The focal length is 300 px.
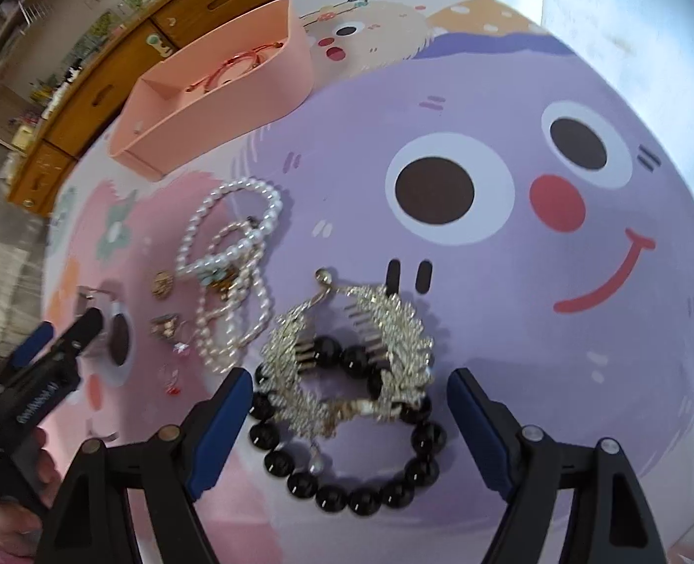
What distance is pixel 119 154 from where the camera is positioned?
0.166 metres

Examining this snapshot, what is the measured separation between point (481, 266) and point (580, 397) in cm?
8.1

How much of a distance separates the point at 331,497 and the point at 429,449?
5.0 centimetres

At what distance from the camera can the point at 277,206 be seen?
0.519ft

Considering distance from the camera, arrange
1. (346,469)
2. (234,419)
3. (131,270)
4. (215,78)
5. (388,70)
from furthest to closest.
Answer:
1. (215,78)
2. (131,270)
3. (388,70)
4. (346,469)
5. (234,419)

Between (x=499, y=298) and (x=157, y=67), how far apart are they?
35.3 cm

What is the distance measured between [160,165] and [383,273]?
198mm

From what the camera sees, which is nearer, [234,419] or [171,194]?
[234,419]

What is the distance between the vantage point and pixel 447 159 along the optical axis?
14.4 cm

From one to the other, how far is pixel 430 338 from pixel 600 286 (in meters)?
0.093

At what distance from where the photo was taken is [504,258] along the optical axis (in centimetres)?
12.5

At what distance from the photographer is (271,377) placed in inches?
4.99

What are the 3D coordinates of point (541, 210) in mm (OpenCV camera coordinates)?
(97, -36, 125)

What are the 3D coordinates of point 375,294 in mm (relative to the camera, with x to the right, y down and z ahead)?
(13, 5, 136)

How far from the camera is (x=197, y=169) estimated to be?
196 millimetres

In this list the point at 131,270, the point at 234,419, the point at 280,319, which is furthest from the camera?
the point at 131,270

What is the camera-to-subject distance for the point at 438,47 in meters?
0.166

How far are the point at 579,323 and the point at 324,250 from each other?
13.1 centimetres

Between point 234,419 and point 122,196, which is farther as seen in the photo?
point 122,196

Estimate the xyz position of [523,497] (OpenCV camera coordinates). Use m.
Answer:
(0.039, 0.048, 0.045)

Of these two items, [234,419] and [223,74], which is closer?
[234,419]

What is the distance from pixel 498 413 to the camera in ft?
0.255

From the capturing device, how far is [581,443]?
0.094m
